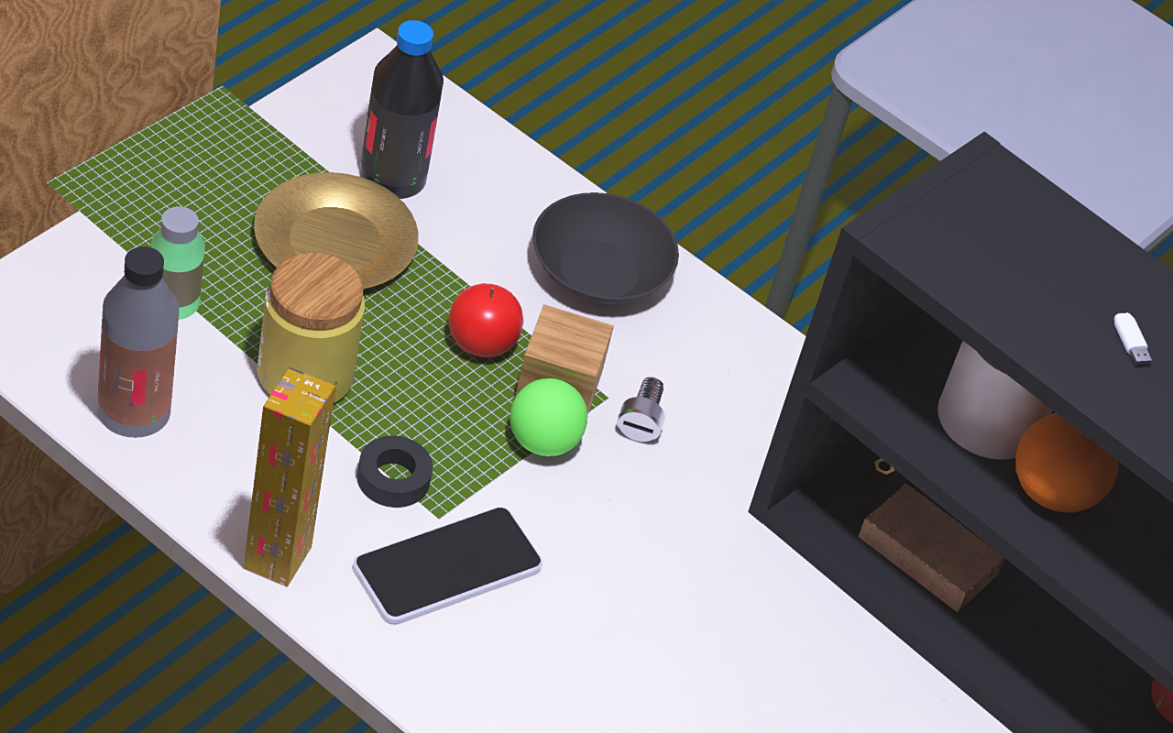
checking depth order, the bottle located at (403, 114) or the point at (1126, 633) nearer the camera?
point at (1126, 633)

what is distance of the nut located at (880, 472) to the camera
Use feet. Roughly is fine. Just the number.
8

How far back from the lens is the point at (263, 644) (feet)? Roughly is fine. Just the number.
10

